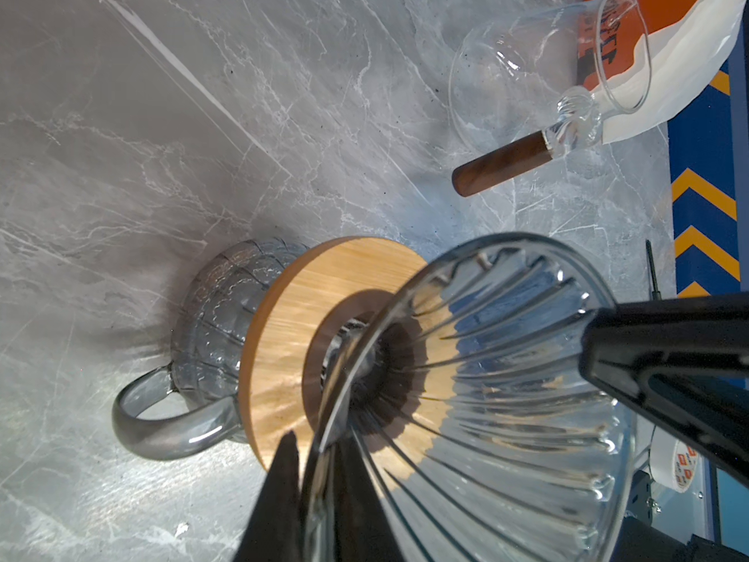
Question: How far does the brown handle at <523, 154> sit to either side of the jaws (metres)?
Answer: That's 0.140 m right.

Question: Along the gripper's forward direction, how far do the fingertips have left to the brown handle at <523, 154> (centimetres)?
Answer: 18.7 cm more.

